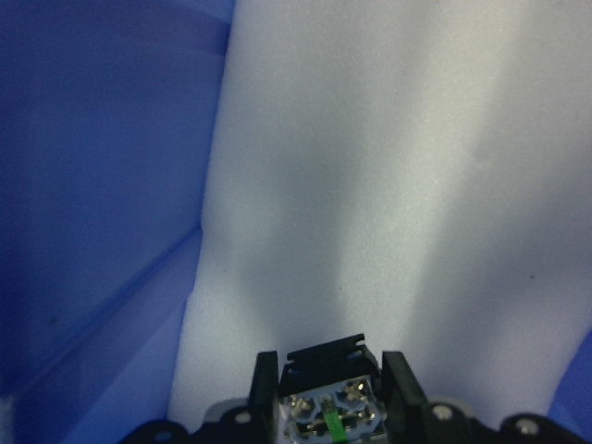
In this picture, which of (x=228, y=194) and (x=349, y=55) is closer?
(x=349, y=55)

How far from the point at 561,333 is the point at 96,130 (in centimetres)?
19.1

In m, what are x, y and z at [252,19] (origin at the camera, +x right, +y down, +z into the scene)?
(-0.017, -0.075, 0.160)

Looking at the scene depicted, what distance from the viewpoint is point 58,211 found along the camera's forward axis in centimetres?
9.3

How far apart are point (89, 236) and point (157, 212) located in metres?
0.037

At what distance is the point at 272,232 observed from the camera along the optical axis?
187 mm

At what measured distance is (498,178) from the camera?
0.547 ft

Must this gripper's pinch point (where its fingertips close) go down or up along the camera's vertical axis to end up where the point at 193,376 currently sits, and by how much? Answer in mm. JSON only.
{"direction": "down", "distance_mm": 20}

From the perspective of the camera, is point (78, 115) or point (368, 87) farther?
point (368, 87)

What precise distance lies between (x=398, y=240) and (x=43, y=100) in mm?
138

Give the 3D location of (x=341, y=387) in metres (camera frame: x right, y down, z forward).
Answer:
(0.015, 0.055, 0.143)

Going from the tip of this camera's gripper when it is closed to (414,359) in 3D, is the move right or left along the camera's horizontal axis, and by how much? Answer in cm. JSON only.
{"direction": "right", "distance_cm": 4.2}

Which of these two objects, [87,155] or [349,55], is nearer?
[87,155]

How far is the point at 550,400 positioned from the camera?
0.632ft

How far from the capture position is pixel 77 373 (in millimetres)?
118

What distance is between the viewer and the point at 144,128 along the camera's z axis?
0.120 metres

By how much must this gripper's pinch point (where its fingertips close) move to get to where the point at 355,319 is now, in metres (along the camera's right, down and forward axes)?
(0.014, -0.013, 0.035)

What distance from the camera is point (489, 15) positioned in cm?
15.0

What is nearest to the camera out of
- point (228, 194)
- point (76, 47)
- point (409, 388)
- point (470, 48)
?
point (76, 47)

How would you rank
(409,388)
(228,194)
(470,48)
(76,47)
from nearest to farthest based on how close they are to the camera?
1. (76,47)
2. (409,388)
3. (470,48)
4. (228,194)

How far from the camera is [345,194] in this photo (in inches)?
6.98

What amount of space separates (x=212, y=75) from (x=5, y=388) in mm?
116

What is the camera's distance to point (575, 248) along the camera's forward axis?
0.558 feet

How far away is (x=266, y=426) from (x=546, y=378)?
0.143 meters

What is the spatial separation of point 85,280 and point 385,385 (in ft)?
0.333

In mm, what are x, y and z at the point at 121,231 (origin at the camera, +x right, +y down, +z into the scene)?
(-50, 3, 123)

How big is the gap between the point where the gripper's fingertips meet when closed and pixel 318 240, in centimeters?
5.6
